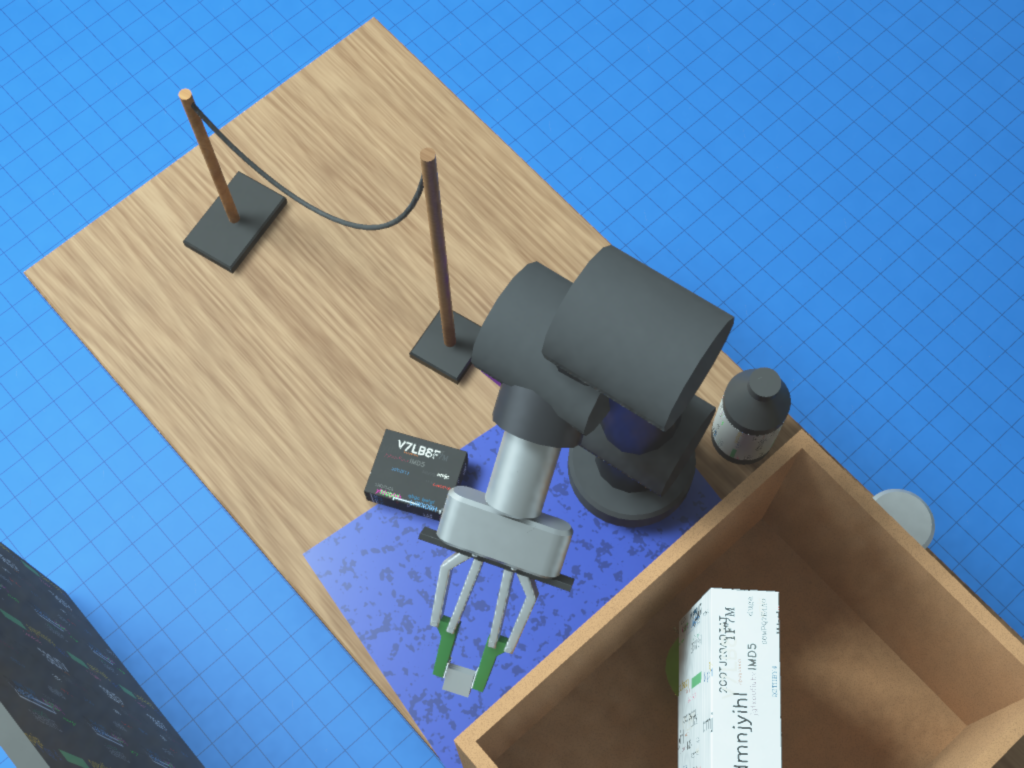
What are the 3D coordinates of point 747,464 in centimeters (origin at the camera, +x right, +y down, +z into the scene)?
(24.3, 8.3, 143.7)

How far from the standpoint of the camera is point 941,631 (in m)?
1.231

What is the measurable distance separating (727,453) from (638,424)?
1.000 ft

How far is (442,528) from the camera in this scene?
114.6cm

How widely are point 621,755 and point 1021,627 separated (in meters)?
1.132

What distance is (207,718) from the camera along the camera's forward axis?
7.112 feet

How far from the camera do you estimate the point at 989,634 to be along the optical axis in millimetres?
1153

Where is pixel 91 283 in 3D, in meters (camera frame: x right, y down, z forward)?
(-0.458, -0.109, 1.518)

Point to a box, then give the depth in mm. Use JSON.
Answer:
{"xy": [414, 474], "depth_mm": 1402}

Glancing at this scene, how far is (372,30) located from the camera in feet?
5.376

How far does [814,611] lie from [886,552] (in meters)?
0.183

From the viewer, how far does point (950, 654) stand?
125.0cm

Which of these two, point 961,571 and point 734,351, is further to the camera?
point 734,351

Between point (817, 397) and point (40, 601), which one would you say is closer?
point (40, 601)

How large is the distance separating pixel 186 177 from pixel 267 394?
0.283 metres

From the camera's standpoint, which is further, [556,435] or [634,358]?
[556,435]

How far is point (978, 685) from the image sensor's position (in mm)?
1245

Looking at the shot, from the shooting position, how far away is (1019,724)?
112.2 centimetres

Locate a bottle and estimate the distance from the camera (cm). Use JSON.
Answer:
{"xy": [750, 415], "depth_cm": 133.3}
